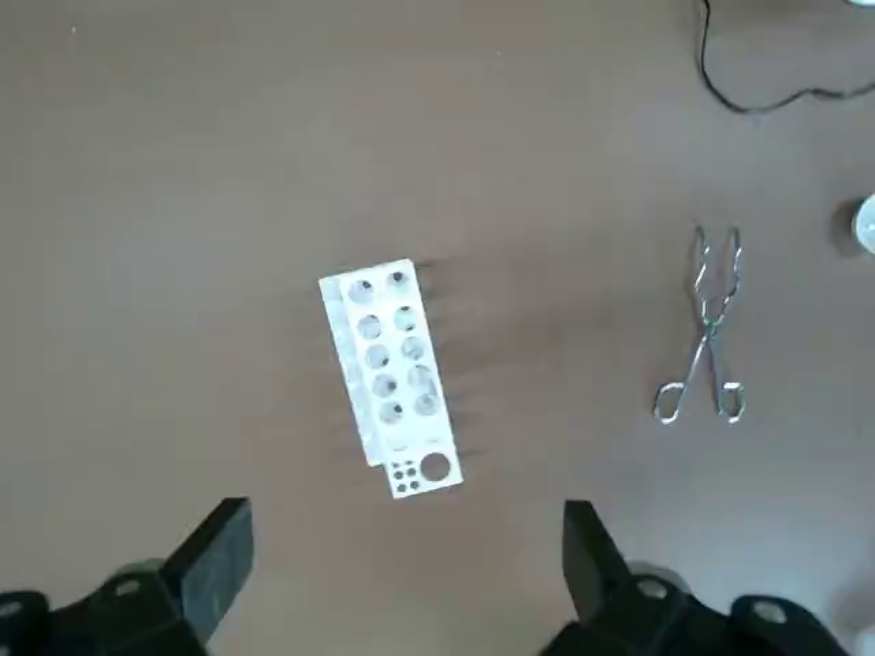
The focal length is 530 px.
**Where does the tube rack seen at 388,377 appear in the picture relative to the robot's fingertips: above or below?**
above

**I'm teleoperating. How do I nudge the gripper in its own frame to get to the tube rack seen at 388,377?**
left by 1.8 in / down by 1.3 in / forward by 13.3 in

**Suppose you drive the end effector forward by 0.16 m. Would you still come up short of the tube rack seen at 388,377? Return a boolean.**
true

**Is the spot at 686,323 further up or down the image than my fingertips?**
up

